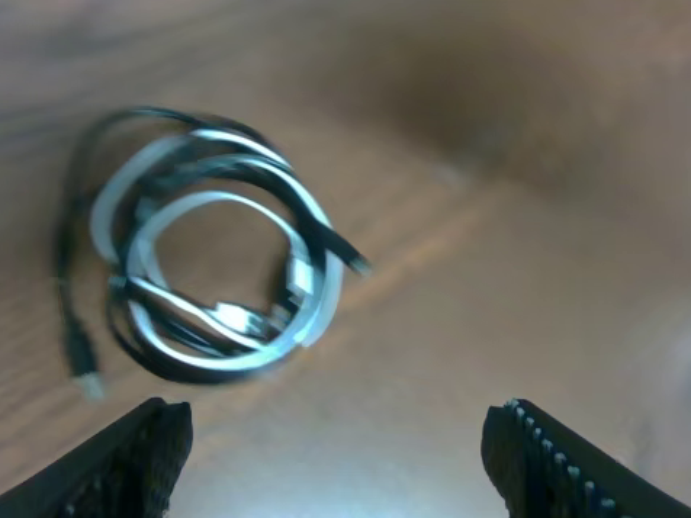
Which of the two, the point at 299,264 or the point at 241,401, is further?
the point at 299,264

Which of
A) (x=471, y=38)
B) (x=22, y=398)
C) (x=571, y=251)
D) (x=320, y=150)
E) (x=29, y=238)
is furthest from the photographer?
(x=471, y=38)

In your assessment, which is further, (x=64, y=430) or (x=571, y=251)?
(x=571, y=251)

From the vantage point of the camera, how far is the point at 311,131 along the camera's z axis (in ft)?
1.035

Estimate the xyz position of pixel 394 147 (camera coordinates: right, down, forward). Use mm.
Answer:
(34, -78, 329)

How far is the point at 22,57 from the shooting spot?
0.907ft

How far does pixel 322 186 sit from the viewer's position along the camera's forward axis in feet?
1.006

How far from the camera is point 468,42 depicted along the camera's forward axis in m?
0.374

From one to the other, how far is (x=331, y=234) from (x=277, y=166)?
55 mm

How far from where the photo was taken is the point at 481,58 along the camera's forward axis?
0.374m

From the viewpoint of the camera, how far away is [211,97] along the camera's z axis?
302 millimetres

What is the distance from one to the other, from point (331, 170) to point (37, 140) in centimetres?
17.4

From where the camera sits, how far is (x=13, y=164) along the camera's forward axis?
259 mm

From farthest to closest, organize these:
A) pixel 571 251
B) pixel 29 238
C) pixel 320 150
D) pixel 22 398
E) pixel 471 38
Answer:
pixel 471 38, pixel 571 251, pixel 320 150, pixel 29 238, pixel 22 398

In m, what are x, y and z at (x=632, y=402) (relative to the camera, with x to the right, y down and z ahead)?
(0.199, 0.100, 0.326)

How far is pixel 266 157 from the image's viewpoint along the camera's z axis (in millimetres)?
299

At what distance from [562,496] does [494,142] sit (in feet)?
1.039

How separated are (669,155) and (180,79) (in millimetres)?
396

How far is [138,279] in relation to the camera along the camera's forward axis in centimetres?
26.1

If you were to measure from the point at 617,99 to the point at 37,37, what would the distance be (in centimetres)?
43.8

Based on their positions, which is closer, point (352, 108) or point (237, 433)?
point (237, 433)

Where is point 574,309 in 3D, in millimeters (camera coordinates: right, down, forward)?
(162, 36, 334)

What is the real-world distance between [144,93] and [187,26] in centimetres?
5.9
